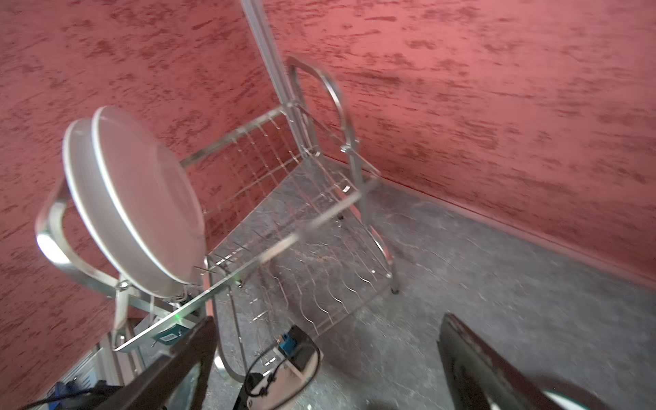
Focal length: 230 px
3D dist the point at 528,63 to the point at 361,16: 0.279 m
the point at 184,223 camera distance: 0.250 m
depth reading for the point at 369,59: 0.477 m
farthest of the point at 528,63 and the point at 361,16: the point at 361,16
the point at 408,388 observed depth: 0.390 m
